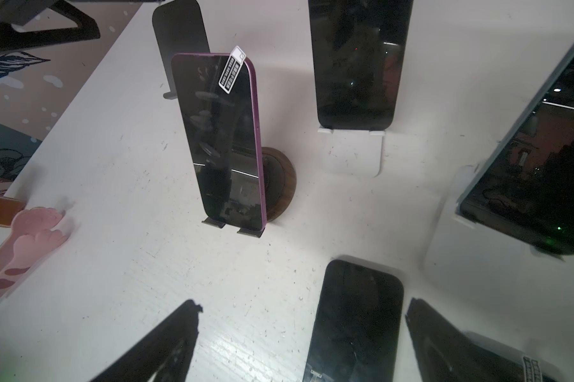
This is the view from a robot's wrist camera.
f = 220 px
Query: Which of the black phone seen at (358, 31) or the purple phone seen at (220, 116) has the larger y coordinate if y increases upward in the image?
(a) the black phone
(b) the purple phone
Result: a
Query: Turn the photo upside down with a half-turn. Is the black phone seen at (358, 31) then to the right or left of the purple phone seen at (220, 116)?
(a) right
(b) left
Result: b
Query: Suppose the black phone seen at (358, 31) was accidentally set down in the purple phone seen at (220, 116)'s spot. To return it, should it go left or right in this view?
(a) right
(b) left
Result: a
